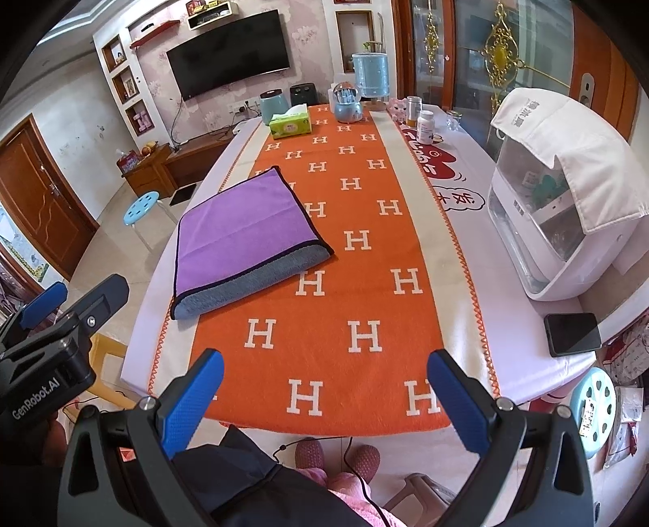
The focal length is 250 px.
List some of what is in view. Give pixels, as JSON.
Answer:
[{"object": "cloth cover", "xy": [598, 166]}, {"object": "black phone", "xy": [572, 335]}]

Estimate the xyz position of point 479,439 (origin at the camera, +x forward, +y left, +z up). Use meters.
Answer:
(0.060, -0.054, -0.056)

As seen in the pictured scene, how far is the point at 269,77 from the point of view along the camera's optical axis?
1.68 metres

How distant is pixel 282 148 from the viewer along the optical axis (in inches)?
27.03

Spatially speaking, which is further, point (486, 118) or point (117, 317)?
point (117, 317)

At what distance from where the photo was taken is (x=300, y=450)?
0.81 meters

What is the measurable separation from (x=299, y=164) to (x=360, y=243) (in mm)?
331

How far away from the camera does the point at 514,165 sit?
0.995 feet

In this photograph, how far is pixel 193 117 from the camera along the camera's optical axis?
1911 mm

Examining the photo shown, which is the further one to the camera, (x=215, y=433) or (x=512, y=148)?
(x=215, y=433)

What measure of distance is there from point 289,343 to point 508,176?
1.491 feet

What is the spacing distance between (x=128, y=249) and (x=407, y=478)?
2.67 m

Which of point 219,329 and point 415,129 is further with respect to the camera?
point 415,129

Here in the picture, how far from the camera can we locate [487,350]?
28.5 cm

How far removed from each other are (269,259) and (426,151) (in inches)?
21.15

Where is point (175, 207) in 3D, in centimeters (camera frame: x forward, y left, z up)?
(200.2, 143.8, 68.8)

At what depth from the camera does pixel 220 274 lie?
1.381 feet

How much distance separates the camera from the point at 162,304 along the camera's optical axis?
15.94 inches
